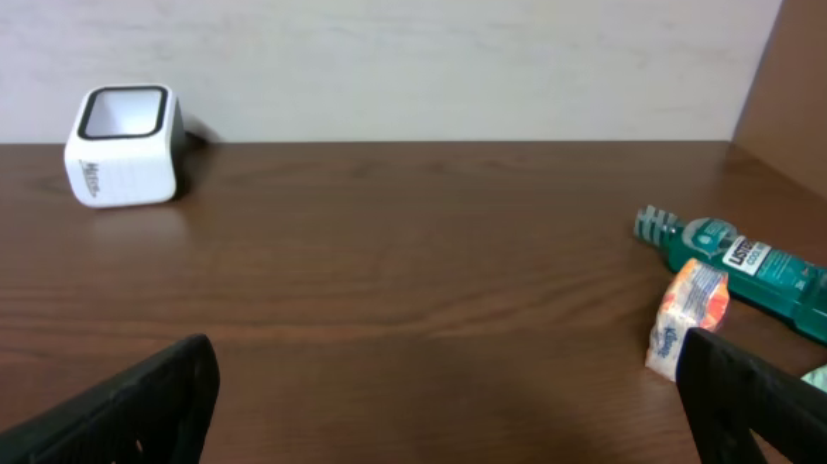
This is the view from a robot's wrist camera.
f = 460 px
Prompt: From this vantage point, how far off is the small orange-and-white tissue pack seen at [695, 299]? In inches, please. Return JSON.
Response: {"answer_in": 11.8}

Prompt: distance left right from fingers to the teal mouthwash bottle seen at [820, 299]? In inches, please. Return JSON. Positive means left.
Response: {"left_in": -11.0}

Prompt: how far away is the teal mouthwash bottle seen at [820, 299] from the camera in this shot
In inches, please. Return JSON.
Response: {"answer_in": 13.1}

